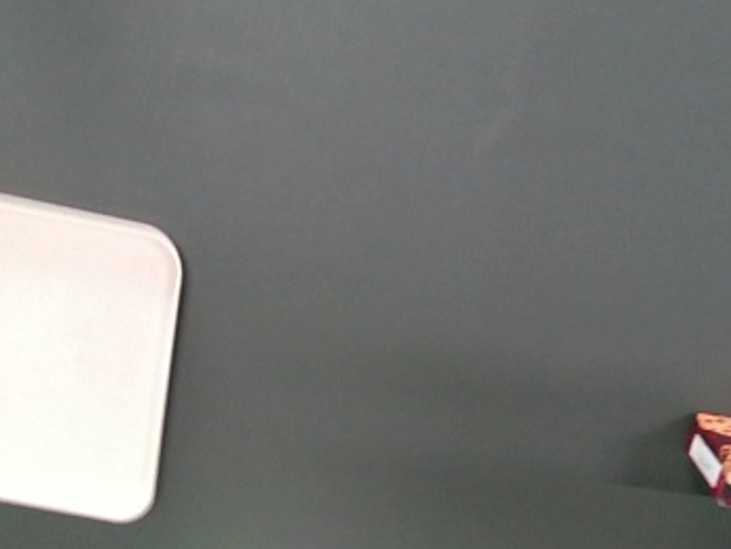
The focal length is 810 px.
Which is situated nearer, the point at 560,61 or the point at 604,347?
the point at 560,61

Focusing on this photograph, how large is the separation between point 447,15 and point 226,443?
38.7cm

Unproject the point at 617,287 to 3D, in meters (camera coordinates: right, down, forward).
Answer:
(0.202, 0.011, 0.647)

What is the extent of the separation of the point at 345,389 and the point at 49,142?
30.3cm

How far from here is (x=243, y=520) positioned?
2.313ft

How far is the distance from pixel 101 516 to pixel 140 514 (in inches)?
1.39

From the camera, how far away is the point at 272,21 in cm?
61.0

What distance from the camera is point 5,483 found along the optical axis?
701mm

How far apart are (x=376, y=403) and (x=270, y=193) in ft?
0.638

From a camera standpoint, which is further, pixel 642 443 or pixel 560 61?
pixel 642 443

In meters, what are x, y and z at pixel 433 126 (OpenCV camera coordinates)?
(0.052, -0.111, 0.624)

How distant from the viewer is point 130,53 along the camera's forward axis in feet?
2.030

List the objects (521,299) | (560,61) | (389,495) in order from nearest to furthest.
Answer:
(560,61)
(521,299)
(389,495)

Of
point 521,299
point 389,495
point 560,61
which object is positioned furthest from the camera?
point 389,495

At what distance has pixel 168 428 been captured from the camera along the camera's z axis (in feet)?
2.253

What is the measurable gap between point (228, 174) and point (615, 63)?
0.989 feet

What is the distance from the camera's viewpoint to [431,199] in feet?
2.087

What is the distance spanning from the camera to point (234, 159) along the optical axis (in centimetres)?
63.4

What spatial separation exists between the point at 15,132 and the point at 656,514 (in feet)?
2.024

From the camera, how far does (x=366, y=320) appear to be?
0.660 metres

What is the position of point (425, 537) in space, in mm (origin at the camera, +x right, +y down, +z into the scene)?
(53, 235, 703)

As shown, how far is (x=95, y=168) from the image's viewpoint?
63.9cm

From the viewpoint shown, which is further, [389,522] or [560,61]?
[389,522]
